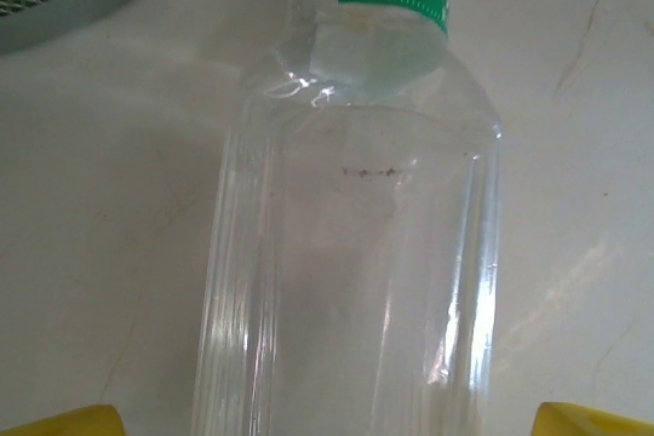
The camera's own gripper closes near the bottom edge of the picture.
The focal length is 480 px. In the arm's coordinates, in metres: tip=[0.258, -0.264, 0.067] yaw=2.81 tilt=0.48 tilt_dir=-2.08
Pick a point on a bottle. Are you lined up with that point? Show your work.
Bottle: pixel (292, 298)
Spot straight below the gripper: (312, 378)
Gap right in the picture: about -0.006 m
Gap up in the picture: about 0.022 m
Picture right, in the arm's axes = (cos(yaw), sin(yaw)) = (cos(2.81), sin(2.81)) = (-0.946, 0.326)
Picture up, in the arm's axes = (-sin(yaw), cos(yaw)) = (-0.326, -0.946)
Move = gap right * picture right + gap up * picture up = -0.006 * (-0.946, 0.326) + 0.022 * (-0.326, -0.946) = (-0.001, -0.023) m
Target = tip + move = (0.258, -0.264) + (-0.001, -0.023) = (0.257, -0.287) m
Distance to move = sqrt((-0.001)^2 + (-0.023)^2) = 0.023 m
Lined up (within 0.02 m)? 0.023 >= 0.02, so no
